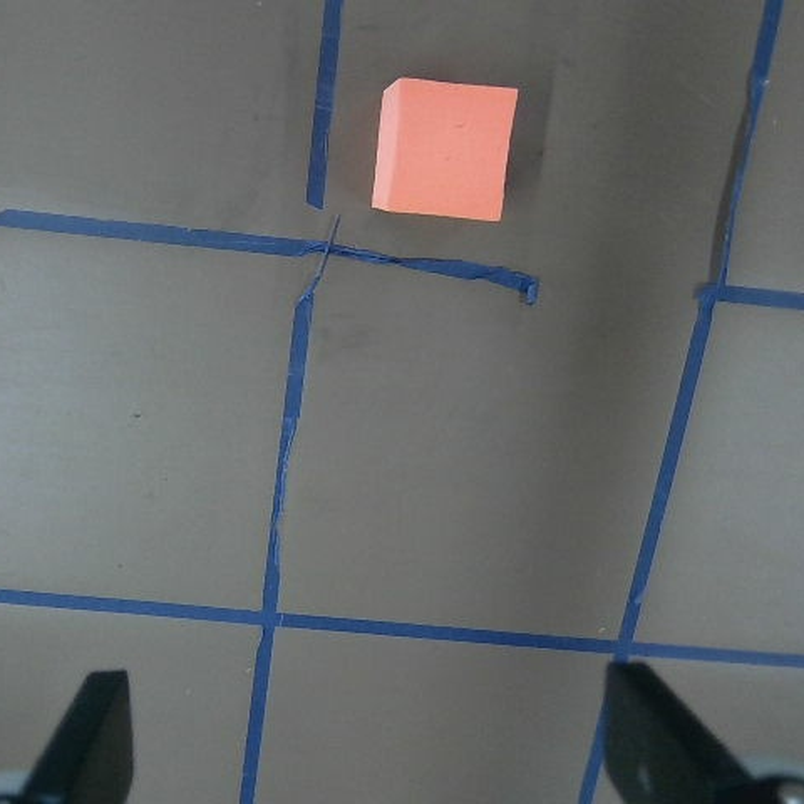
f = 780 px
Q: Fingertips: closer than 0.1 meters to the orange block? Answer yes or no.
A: No.
